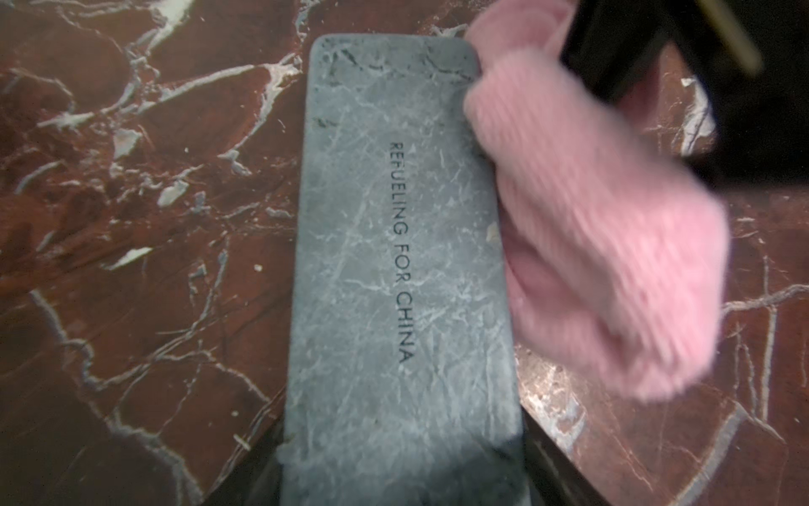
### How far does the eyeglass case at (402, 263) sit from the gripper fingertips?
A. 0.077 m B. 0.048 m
B.

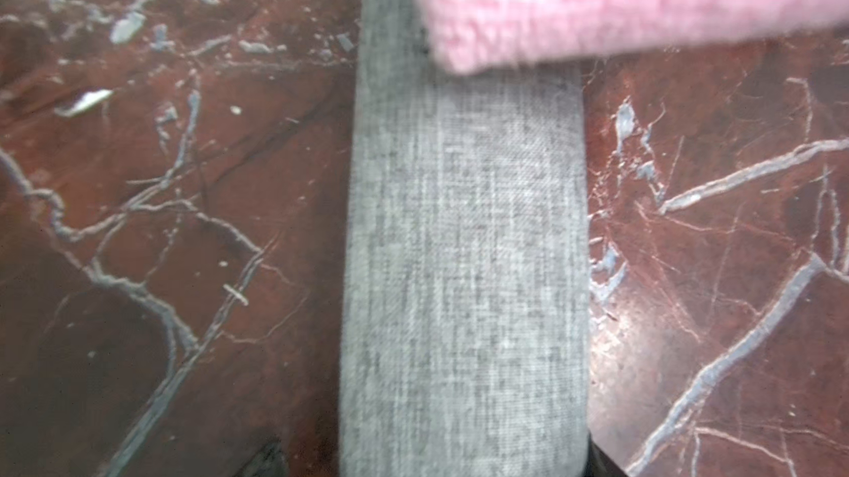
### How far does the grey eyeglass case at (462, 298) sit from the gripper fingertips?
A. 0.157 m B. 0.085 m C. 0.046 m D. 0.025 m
C.

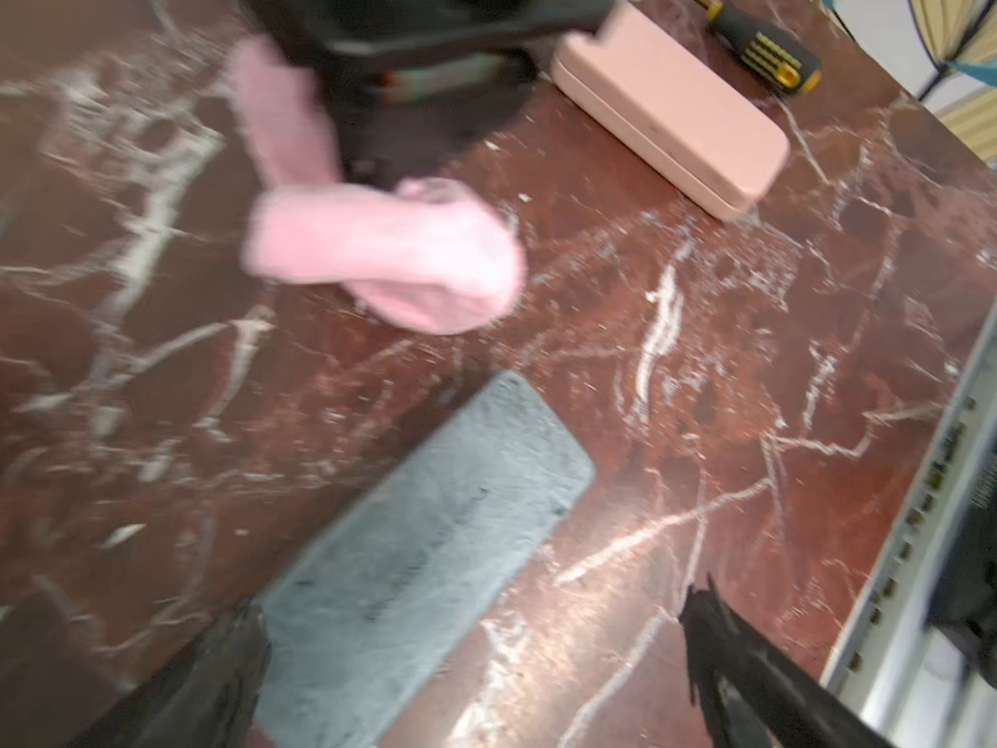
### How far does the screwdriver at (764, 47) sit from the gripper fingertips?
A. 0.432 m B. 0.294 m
A.

